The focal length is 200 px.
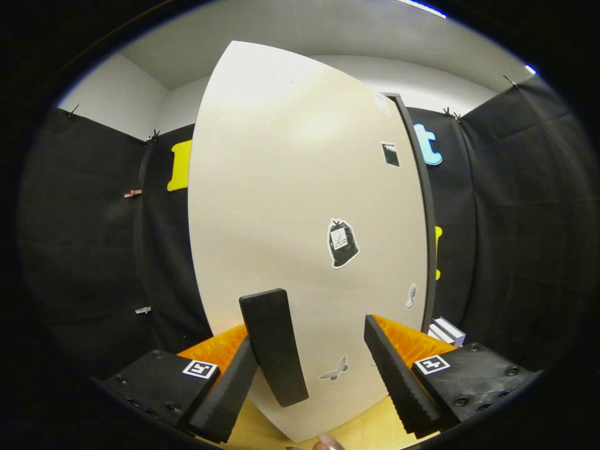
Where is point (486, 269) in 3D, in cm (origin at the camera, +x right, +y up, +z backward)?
(89.0, -23.7, -65.3)

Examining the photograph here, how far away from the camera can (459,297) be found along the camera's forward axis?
0.725m

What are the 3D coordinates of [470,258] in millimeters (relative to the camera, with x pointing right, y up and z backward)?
(829, -179, -730)

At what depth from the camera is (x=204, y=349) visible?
0.089 metres

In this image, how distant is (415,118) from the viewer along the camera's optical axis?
0.786 metres

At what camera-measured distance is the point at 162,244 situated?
806 millimetres

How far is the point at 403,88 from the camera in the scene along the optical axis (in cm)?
80.9

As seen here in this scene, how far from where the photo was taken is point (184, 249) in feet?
2.616

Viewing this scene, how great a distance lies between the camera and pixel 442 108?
2.571 ft

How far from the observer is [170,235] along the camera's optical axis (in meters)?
0.805

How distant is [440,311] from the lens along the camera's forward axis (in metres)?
0.733

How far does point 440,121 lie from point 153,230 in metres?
1.606

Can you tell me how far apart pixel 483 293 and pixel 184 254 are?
1.432 metres

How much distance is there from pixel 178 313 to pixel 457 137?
178.0 cm

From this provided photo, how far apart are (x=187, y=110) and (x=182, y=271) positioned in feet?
3.280

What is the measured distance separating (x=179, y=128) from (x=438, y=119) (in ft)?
4.534

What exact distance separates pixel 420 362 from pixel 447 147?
110.9cm

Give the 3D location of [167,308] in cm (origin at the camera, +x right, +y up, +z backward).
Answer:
(-68.0, -46.7, -79.3)
